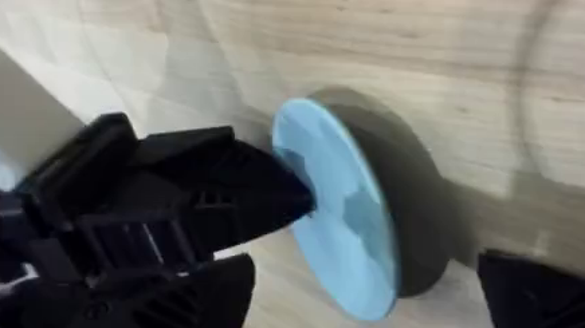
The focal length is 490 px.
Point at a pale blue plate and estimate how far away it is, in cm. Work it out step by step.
Position in the image: (345, 233)
Endpoints: (300, 99), (373, 319)
Apparent size = √((373 − 300)² + (319 − 99)²) = 232 px
True size ≈ 10.9 cm
Depth = focal length × true size ÷ apparent size = 490 × 10.9 ÷ 232 = 23.0 cm
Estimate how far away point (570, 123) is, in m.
0.16
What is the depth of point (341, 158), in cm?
21.6
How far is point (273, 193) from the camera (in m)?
0.25
